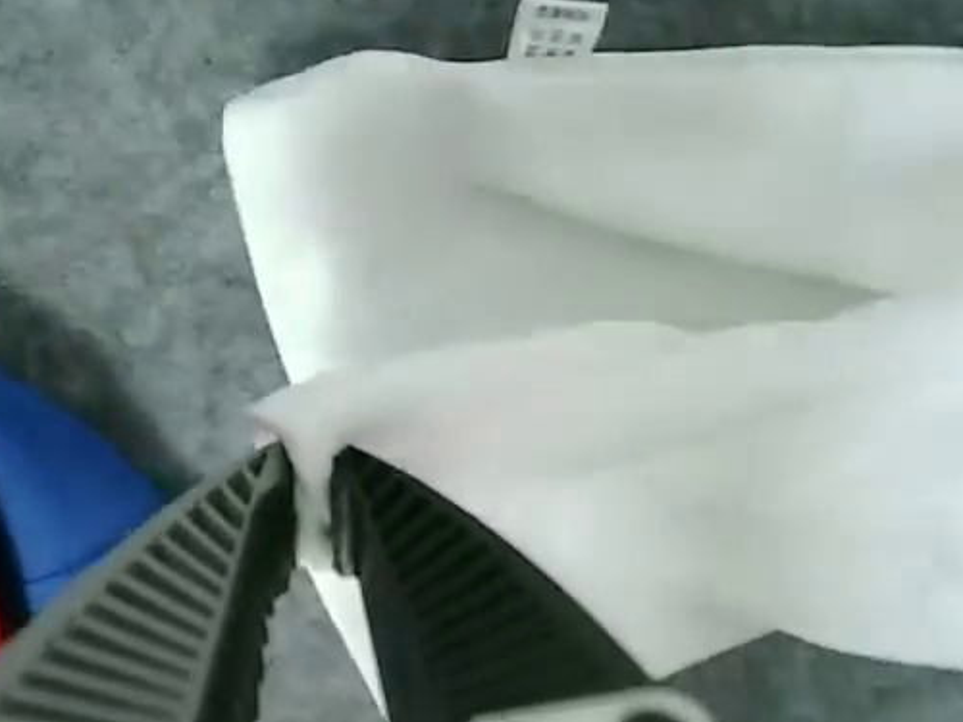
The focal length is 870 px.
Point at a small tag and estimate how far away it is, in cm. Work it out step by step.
Location: (553, 25)
Endpoints: (511, 28), (599, 38)
Size in the image = sqrt((599 - 511)**2 + (38 - 28)**2) = 89 px
True size ~ 1.7 cm
Depth = focal length * true size / size in the image = 870 * 1.7 / 89 = 16.6 cm
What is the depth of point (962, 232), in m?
0.159
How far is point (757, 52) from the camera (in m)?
0.163
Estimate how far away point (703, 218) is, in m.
0.161
